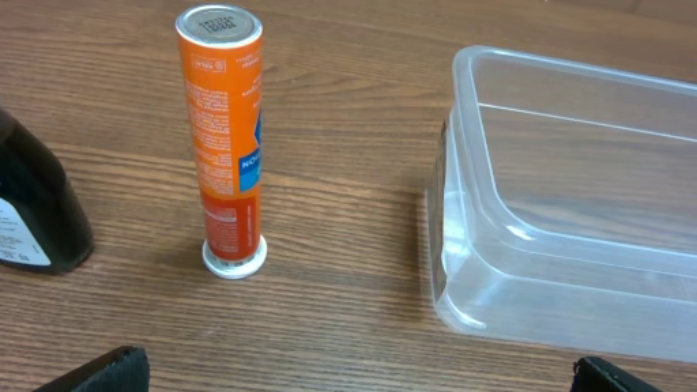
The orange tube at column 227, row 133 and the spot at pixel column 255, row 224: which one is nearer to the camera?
The orange tube at column 227, row 133.
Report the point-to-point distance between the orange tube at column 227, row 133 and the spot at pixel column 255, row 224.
Approx. 6 cm.
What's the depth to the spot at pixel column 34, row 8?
Approx. 38 cm.
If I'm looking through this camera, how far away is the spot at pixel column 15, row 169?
Approx. 18 cm.
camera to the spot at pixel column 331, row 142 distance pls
Approx. 32 cm.
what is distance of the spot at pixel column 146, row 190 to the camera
Approx. 27 cm.
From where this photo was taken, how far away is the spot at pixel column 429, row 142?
Approx. 34 cm.
